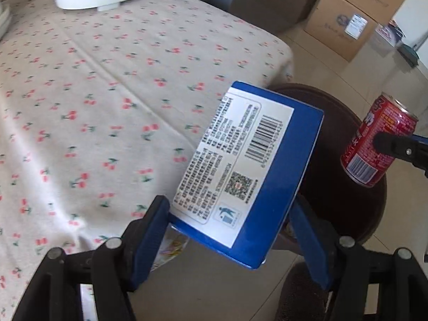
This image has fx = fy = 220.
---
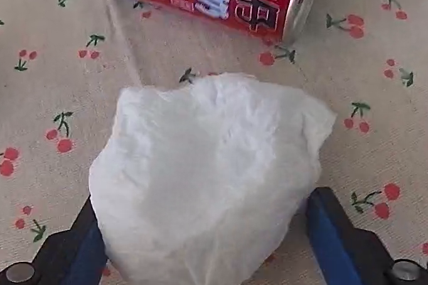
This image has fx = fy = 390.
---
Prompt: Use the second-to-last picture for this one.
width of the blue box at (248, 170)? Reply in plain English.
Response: That'd be about 5.4 cm.

